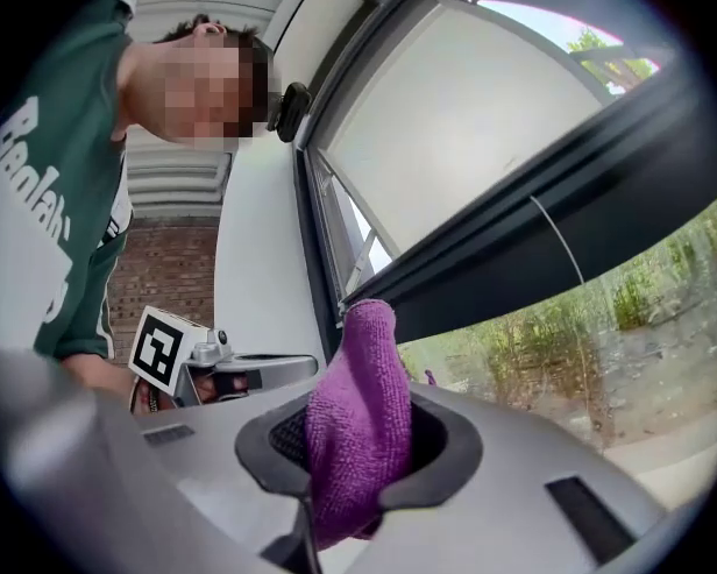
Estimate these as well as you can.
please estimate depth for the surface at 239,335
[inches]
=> about 13.0 in
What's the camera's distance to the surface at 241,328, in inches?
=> about 13.3 in
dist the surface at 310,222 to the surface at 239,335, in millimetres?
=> about 371 mm
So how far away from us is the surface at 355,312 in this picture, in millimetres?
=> about 102 mm
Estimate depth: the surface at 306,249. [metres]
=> about 0.493 m
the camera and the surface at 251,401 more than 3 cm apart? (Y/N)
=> Y
